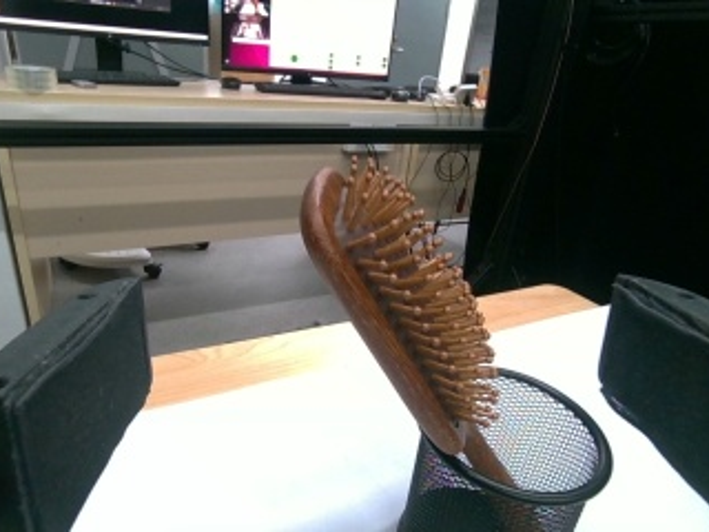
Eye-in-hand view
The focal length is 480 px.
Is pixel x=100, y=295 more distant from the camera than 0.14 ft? yes
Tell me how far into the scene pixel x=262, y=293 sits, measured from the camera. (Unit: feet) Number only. 5.8
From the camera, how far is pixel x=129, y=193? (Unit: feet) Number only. 4.1
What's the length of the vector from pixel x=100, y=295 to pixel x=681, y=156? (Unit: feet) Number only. 4.9
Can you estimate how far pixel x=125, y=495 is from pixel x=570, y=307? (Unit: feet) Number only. 1.7
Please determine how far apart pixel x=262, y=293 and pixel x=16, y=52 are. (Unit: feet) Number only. 3.9
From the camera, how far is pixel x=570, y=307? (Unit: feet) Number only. 2.0
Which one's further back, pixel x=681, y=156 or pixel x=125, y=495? pixel x=681, y=156
